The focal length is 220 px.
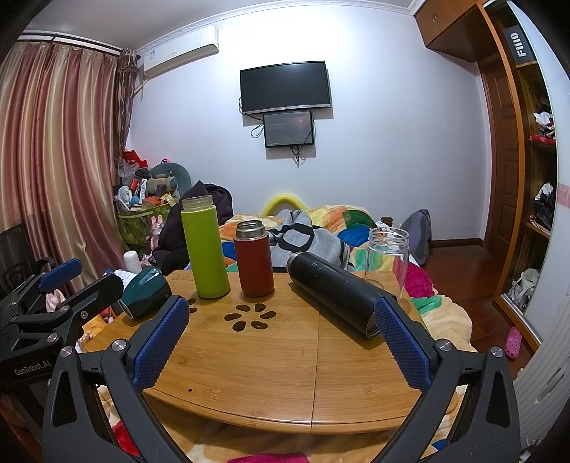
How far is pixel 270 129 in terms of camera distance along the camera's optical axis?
167.7 cm

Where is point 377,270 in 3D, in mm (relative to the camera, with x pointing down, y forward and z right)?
(49, 292, 139)

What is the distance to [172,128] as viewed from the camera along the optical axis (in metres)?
1.837

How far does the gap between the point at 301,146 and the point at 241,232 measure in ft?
5.319

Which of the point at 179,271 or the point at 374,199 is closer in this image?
the point at 179,271

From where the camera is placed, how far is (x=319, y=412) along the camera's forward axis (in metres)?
0.161

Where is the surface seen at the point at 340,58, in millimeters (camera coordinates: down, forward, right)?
(-1575, 1413, 532)

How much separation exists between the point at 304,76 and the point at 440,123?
52.61 inches

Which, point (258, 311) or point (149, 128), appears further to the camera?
point (149, 128)

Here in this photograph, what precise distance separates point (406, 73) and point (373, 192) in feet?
4.066

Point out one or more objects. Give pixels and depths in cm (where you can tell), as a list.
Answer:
- teal cup (146, 292): 31.7 cm
- black cup (335, 296): 28.8 cm
- clear jar (387, 258)

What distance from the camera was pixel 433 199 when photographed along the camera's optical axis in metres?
1.719

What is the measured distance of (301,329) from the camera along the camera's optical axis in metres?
0.289

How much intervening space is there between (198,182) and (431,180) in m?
1.961

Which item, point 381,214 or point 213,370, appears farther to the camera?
point 381,214

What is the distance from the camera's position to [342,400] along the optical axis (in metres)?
0.171

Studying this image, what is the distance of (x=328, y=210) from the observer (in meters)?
1.134

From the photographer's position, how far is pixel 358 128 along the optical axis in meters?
1.631
